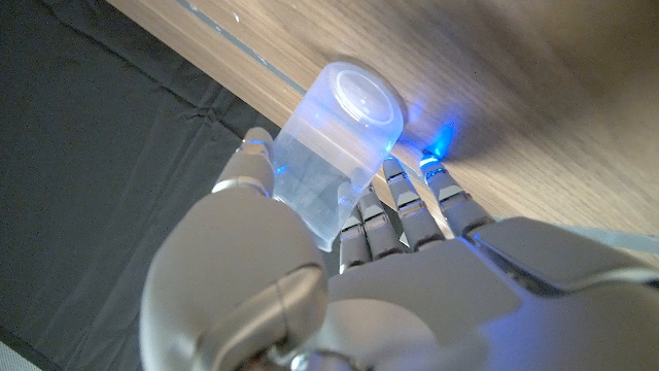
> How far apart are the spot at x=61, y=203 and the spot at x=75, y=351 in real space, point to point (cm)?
about 36.3 cm
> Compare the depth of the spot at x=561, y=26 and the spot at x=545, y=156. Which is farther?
the spot at x=545, y=156
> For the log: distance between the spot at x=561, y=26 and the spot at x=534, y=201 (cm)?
about 10.7 cm
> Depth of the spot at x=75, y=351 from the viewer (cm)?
about 60.5 cm
